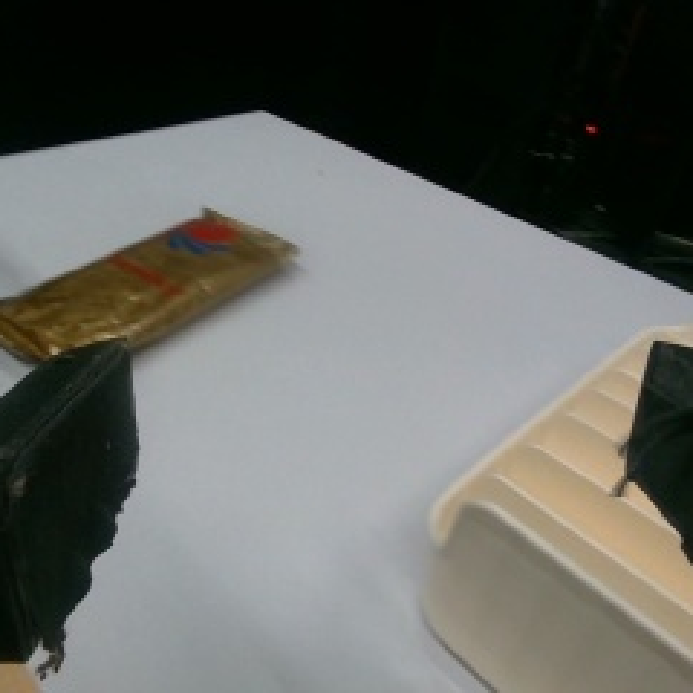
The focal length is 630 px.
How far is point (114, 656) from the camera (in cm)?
22.3
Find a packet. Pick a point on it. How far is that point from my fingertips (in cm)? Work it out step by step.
Where the fingertips would meet: at (368, 394), depth ≈ 11.2 cm
Packet: at (128, 295), depth ≈ 36.8 cm
Ahead = object depth - fingertip depth = 36.8 - 11.2 = 25.6 cm
Right of the fingertips ≈ -12.0 cm
Down from the fingertips ≈ -3.9 cm
Straight-line distance = √(ahead² + right² + down²) = √(25.6² + (-12.0)² + (-3.9)²) = 28.5 cm
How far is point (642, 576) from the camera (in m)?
0.212
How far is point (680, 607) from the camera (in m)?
0.206
